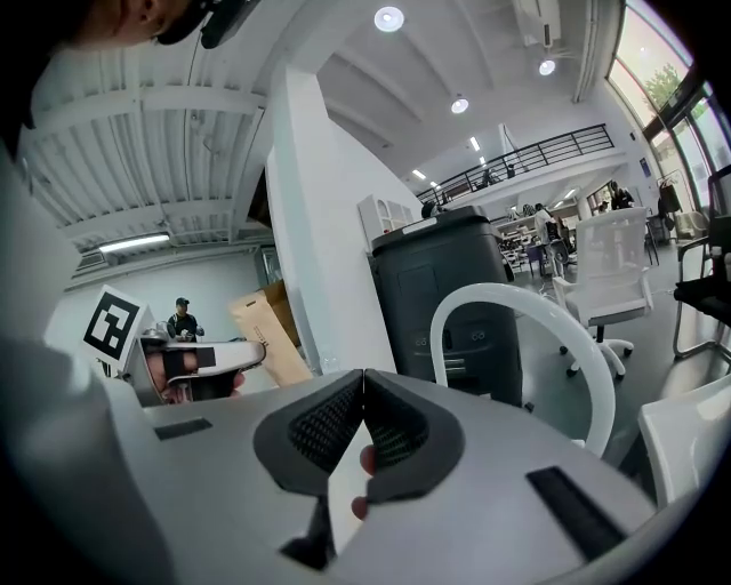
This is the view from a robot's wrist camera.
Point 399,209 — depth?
Around 7.8 feet.
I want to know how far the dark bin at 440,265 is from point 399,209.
Around 6.8 feet.
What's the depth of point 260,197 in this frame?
Around 6.8 feet.
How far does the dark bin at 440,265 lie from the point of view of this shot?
Around 2.0 feet.
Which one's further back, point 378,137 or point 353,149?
Point 378,137.
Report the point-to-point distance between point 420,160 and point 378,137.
Around 5.3 feet.
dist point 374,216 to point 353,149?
Around 4.3 feet.
